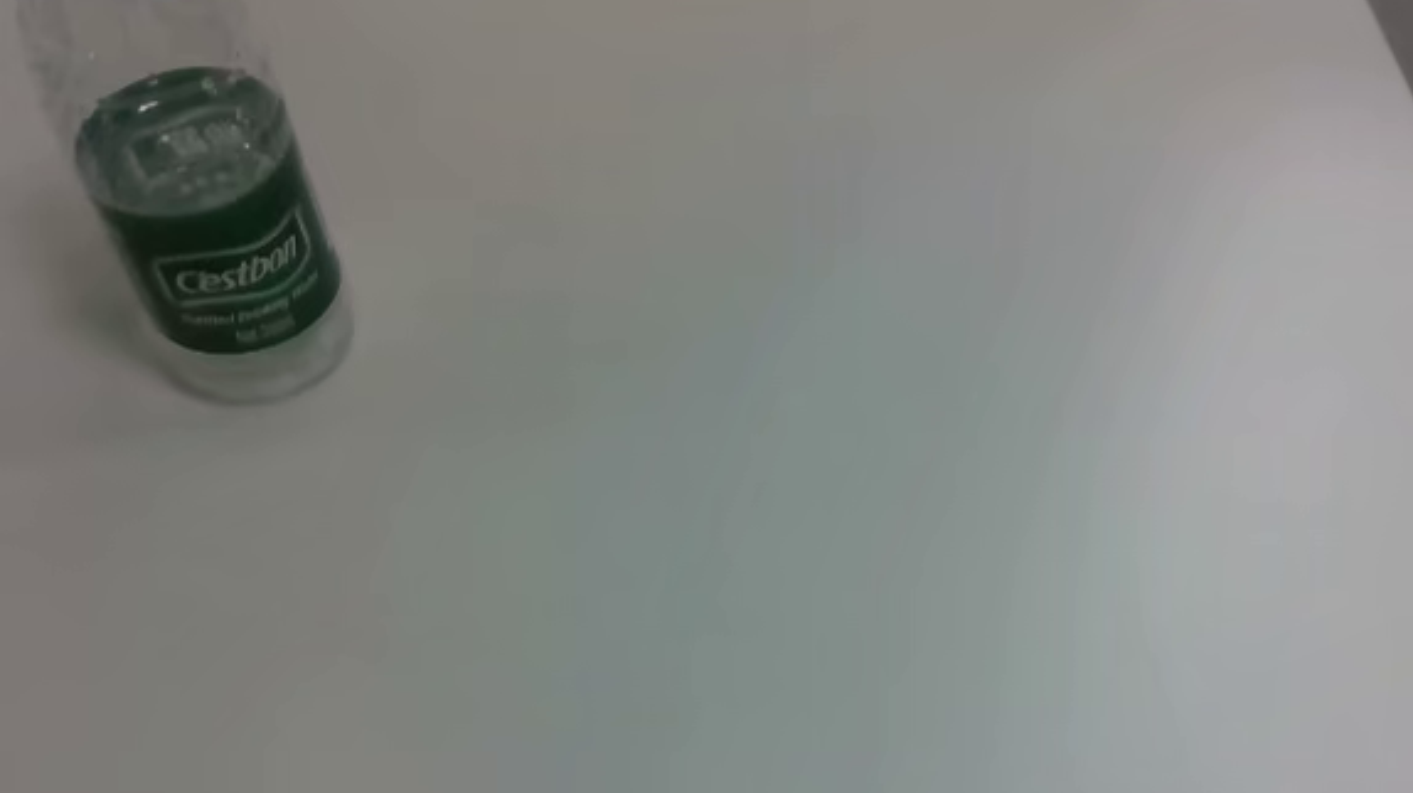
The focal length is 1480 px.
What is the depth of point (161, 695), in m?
0.368
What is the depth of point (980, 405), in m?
0.434
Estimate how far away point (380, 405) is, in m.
0.427
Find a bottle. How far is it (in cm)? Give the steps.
Pixel: (151, 67)
Opposite edges: (95, 202), (288, 127)
Span in pixels = √((288 - 95)² + (202 - 127)²) = 207 px
True span ≈ 4.8 cm
Depth = focal length × true span / span in pixels = 1480 × 4.8 / 207 = 34.3 cm
